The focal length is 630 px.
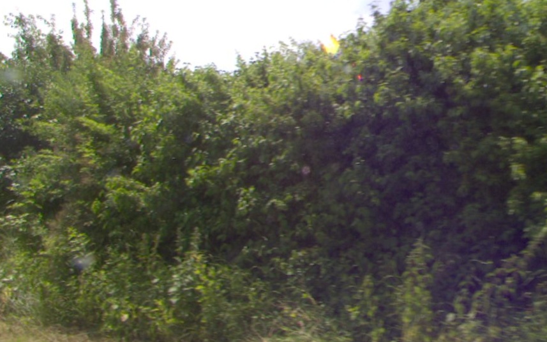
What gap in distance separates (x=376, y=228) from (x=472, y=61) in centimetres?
200

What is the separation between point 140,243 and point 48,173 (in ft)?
9.06

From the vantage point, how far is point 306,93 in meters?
7.08

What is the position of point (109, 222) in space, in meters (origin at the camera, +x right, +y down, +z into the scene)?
(-2.25, 0.70, 9.57)

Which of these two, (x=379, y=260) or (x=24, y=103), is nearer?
(x=379, y=260)

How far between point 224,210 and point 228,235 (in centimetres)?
31

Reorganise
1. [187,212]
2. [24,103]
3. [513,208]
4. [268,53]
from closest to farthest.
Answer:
[513,208] → [187,212] → [268,53] → [24,103]

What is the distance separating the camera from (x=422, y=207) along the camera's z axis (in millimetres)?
6470

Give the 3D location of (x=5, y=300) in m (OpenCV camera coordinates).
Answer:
(-3.50, 1.68, 9.31)

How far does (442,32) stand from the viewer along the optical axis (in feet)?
21.7

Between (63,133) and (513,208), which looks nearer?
(513,208)

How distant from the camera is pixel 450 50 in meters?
6.86

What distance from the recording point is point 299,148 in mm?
7012

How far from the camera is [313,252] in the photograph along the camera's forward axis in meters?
6.55

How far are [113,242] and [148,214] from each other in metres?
1.06

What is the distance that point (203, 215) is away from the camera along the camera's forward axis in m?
7.96

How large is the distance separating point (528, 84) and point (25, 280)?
6.93 meters

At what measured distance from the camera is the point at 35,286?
8934mm

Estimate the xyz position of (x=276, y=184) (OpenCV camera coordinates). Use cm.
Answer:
(6, 15, 756)

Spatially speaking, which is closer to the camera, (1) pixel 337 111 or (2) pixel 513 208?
(2) pixel 513 208

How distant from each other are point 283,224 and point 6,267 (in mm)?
4922

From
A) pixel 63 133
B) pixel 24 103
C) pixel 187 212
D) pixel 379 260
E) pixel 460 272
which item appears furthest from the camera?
pixel 24 103

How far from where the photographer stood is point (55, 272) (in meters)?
8.84
